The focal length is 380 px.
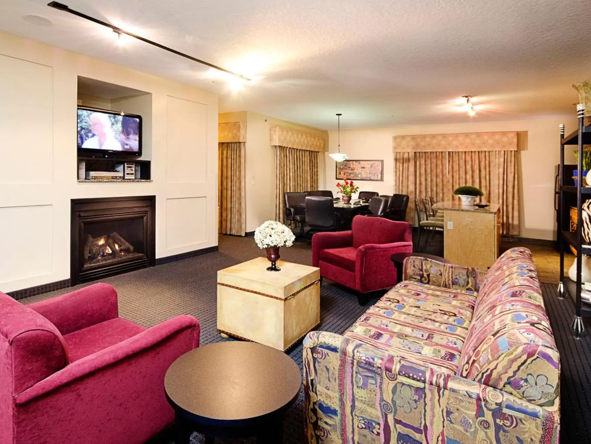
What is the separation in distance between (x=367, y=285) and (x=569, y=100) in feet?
16.2

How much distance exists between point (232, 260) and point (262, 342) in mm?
2922

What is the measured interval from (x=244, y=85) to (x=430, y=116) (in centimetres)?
410

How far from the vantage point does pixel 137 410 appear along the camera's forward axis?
58.9 inches

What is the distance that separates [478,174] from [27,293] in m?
8.29

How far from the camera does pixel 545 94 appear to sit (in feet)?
18.9

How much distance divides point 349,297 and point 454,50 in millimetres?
2662

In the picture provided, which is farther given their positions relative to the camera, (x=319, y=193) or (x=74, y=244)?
(x=319, y=193)

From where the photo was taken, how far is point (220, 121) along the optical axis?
763 centimetres

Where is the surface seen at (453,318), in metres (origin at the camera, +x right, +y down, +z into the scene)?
(0.91, 0.56, 2.29)

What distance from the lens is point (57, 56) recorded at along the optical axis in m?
3.78

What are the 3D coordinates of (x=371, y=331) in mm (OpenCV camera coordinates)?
(398, 582, 2082)

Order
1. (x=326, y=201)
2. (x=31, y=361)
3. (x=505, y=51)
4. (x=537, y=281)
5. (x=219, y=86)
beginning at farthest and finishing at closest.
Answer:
(x=326, y=201) > (x=219, y=86) > (x=505, y=51) > (x=537, y=281) > (x=31, y=361)

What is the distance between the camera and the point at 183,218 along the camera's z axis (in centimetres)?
540

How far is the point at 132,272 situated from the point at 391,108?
5.06 meters

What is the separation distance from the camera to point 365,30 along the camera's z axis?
3366 mm

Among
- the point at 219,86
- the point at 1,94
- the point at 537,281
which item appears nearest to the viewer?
the point at 537,281

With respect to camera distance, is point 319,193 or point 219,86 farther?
point 319,193

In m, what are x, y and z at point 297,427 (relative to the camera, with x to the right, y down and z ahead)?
(0.00, 1.00, 1.88)

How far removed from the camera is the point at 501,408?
1.15 metres

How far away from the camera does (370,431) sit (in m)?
1.35

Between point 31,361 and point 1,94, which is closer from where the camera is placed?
point 31,361

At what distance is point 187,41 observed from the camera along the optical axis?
362 centimetres
